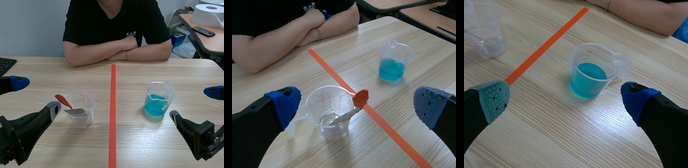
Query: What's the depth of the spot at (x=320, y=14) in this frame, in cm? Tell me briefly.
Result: It's roughly 55.8 centimeters from the lens.
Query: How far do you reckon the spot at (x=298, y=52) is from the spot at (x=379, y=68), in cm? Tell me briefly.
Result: I get 29.8 centimeters.
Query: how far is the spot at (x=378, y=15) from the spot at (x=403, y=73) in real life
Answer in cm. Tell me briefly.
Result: About 80.1 centimeters.
